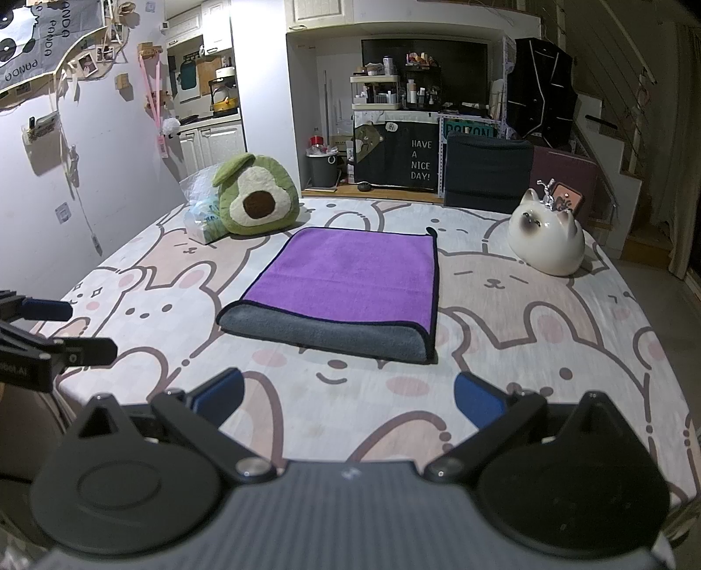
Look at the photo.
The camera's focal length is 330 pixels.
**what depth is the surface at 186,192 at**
63.8 cm

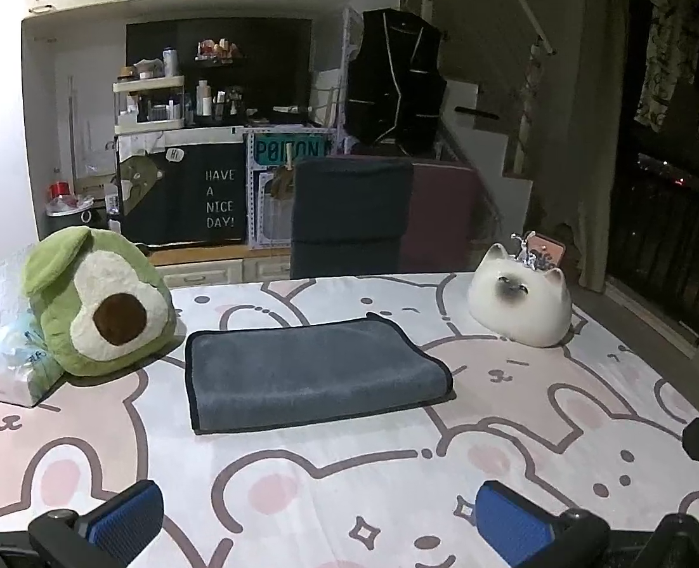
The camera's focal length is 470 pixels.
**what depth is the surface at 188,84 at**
202.7 cm

